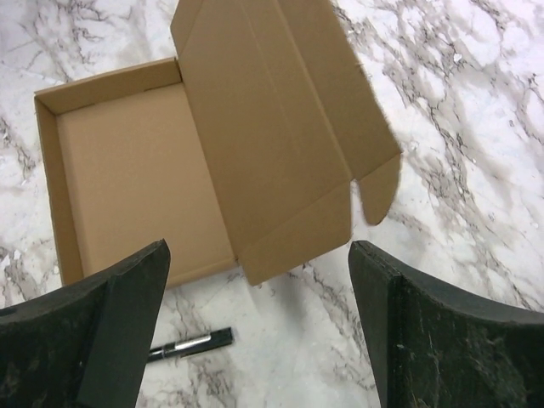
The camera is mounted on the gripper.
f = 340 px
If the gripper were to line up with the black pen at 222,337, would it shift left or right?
left
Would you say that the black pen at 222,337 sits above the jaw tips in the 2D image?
no
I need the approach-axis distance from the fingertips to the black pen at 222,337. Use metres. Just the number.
0.007
